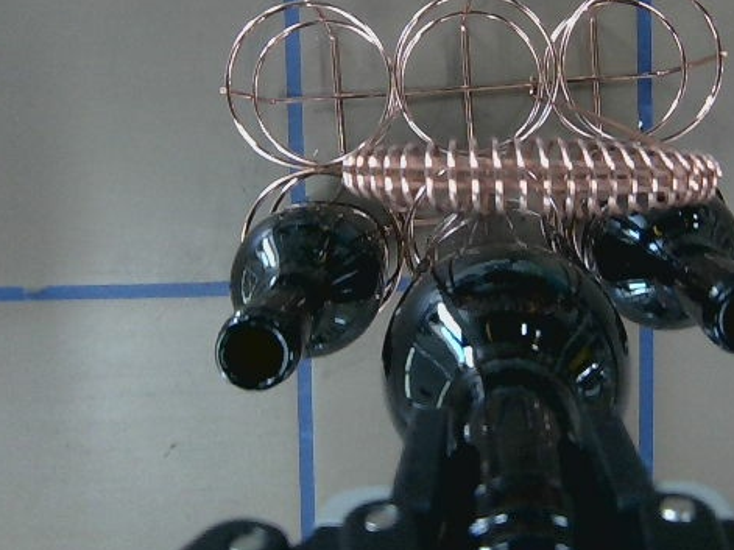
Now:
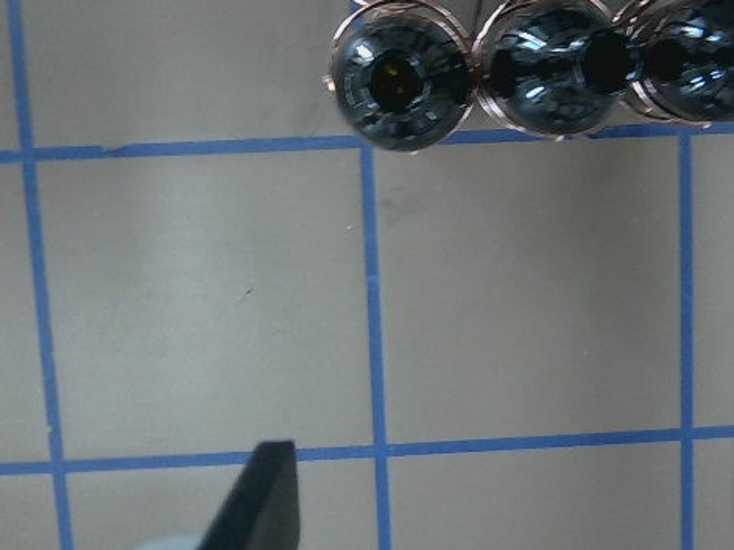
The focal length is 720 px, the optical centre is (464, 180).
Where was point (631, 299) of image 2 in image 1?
hidden
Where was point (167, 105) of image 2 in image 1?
[92, 245]
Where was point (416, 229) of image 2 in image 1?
[356, 382]
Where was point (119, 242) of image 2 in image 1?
[37, 389]
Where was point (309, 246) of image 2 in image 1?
[240, 398]
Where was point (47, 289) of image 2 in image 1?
out of view
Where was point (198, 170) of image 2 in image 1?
[123, 315]
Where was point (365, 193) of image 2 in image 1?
hidden
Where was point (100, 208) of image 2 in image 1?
[18, 352]
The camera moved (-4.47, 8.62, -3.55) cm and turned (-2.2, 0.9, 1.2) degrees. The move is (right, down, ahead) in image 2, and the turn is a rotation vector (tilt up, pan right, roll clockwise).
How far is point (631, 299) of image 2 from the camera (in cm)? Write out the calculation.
Match in image 1: hidden, so can't triangulate
Estimated depth ≈ 55.3 cm
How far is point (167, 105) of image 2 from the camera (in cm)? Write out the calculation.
Match in image 1: (92, 245)
Lens distortion: small
Corrected for the turn = (92, 245) rotated by (2.2, -0.9, -1.2) degrees = (80, 226)
Parallax in y = 226 − 105 = 121 px
Pixels from centre = 226 − 180 = 46 px
Depth = (focal length × move down − pixels from centre × move ahead) ÷ parallax = (720 × 8.62 − 46 × (-3.55)) ÷ 121 = (6206.4 − (-163.3)) ÷ 121 = 6369.7 ÷ 121 = 52.6 cm
